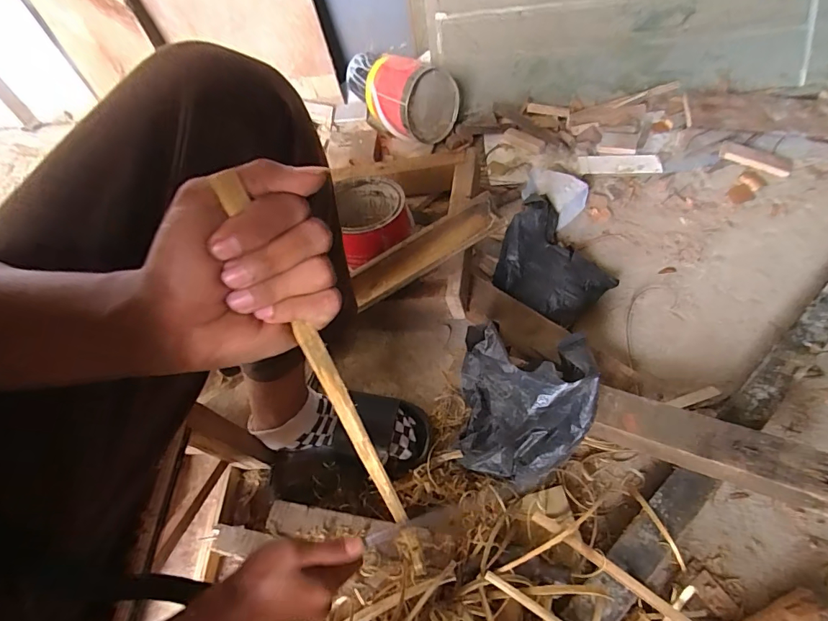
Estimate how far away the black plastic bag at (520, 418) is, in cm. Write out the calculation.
Endpoints: (493, 323), (493, 478)
Physical span: about 20.9 cm
Apparent span = 478 - 323 = 155 px
Focal length: about 430 px
Distance from the camera = focal length * physical span / apparent span = 430 * 20.9 / 155 = 58.0 cm
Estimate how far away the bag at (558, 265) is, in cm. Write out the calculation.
Endpoints: (511, 219), (594, 306)
Physical span: about 22.2 cm
Apparent span = sqrt((594 - 511)^2 + (306 - 219)^2) = 120 px
Distance from the camera = focal length * physical span / apparent span = 430 * 22.2 / 120 = 79.5 cm
